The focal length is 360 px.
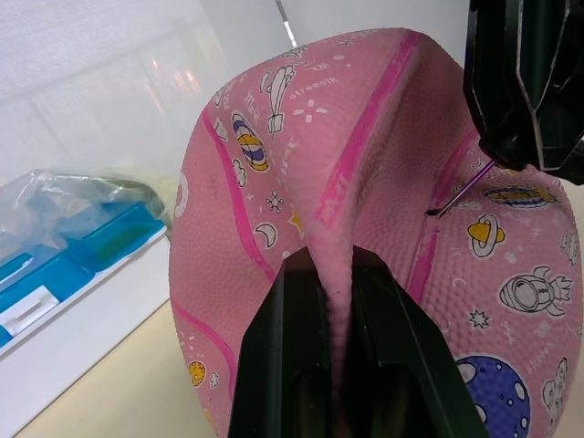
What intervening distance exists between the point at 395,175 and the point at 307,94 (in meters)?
0.045

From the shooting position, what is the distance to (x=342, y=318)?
6.8 centimetres

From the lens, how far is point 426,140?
12.7cm

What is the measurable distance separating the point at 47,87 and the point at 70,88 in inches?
1.23

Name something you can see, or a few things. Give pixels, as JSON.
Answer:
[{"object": "ball", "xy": [365, 172]}]

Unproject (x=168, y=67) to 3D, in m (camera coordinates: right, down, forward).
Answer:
(-0.234, -0.284, 0.674)

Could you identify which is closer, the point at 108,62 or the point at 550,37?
the point at 550,37

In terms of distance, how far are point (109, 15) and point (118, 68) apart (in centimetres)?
8.7

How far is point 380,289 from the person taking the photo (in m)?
0.067

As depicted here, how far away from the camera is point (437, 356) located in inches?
2.36

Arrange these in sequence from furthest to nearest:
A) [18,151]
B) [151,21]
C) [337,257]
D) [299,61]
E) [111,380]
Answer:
[151,21]
[18,151]
[111,380]
[299,61]
[337,257]

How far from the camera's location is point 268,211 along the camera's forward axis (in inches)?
4.60

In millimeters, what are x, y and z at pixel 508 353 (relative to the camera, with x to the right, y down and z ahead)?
(53, 33, 86)

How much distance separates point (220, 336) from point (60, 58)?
607mm

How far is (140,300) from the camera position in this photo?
347mm

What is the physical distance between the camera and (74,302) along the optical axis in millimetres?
305

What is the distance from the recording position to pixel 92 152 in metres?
0.587

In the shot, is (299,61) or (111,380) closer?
(299,61)
